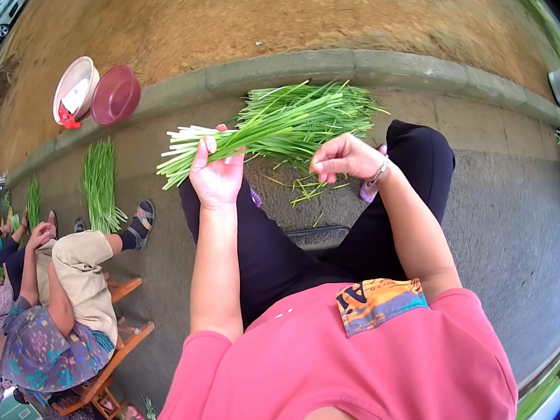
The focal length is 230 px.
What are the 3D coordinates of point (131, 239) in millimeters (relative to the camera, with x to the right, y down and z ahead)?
(-619, 121, 830)

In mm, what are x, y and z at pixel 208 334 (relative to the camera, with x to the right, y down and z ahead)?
(-93, 168, 272)

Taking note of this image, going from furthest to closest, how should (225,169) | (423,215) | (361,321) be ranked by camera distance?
1. (225,169)
2. (423,215)
3. (361,321)

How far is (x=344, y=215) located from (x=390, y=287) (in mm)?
582

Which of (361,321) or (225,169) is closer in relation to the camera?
(361,321)

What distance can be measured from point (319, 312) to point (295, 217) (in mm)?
574

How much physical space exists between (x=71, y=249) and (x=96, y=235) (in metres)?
0.11

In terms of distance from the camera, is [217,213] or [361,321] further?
[217,213]

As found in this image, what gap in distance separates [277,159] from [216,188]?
51.8 centimetres

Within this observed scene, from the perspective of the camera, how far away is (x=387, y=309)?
21.8 cm

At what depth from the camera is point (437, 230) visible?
29.9cm

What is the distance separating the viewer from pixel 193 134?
1.139ft

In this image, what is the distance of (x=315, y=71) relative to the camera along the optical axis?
65.0 cm

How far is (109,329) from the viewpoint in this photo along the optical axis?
570mm

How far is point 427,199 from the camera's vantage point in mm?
332

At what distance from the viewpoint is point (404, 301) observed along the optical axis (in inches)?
8.52

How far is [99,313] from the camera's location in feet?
1.82

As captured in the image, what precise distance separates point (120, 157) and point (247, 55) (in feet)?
2.42

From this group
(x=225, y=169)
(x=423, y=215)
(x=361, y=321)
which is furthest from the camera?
(x=225, y=169)

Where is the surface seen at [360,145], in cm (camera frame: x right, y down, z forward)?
(12.0, -9.5, 32.3)

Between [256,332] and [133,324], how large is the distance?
111.3cm

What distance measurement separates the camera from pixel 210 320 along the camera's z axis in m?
0.30
